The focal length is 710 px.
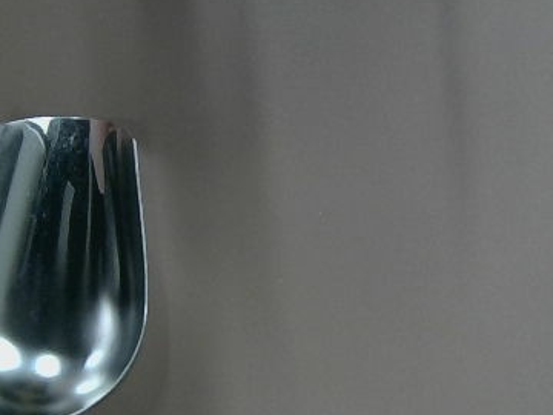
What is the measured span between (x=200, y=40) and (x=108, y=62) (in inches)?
1.84

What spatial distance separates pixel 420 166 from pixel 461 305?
72 mm

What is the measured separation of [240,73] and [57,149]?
0.309ft

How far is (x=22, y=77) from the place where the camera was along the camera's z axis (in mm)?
369

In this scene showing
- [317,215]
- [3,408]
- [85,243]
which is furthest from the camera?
[317,215]

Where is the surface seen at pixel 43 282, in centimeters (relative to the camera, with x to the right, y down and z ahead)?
(-10.2, 3.3, 32.4)

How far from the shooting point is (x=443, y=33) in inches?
13.99

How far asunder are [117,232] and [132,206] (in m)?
0.015

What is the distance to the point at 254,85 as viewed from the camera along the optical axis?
0.360m

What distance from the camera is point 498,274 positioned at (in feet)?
1.130

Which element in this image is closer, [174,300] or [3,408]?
[3,408]

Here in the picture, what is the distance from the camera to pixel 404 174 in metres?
0.351

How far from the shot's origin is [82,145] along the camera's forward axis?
0.346m

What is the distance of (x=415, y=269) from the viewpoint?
347 mm

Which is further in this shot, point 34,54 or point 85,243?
point 34,54

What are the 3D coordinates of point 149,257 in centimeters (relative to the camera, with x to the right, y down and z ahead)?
(-6.2, 2.5, 35.8)

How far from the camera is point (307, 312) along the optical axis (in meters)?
0.350

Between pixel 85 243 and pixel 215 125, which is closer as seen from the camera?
pixel 85 243

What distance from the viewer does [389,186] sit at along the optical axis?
1.153 feet

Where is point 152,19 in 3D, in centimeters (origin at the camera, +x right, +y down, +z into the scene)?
(-6.1, -9.3, 36.6)

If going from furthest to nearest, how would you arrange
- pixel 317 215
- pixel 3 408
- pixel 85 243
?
pixel 317 215, pixel 85 243, pixel 3 408

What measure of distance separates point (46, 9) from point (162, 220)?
11.9cm

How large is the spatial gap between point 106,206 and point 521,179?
0.201 meters
